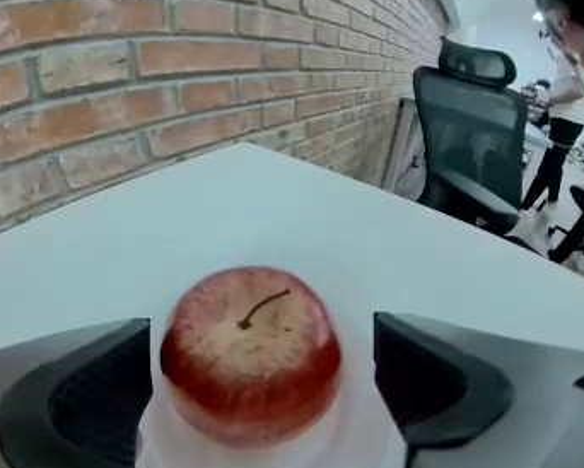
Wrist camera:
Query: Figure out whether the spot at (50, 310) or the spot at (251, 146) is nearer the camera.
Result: Weighing the spot at (251, 146) against the spot at (50, 310) for camera distance, the nearer is the spot at (50, 310).
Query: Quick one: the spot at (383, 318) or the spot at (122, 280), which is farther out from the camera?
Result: When the spot at (122, 280) and the spot at (383, 318) are compared by camera distance, the farther is the spot at (122, 280).
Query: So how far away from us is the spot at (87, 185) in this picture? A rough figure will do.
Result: From the lens, the spot at (87, 185) is about 26 centimetres away.
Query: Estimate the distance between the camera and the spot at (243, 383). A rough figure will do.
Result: From the lens, the spot at (243, 383) is about 6 centimetres away.
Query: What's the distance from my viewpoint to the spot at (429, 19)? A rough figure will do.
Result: The distance between the lens and the spot at (429, 19) is 125 centimetres.
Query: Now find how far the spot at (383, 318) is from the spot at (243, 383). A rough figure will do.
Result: Measured in 3D, the distance from the spot at (243, 383) to the spot at (383, 318) is 5 centimetres.
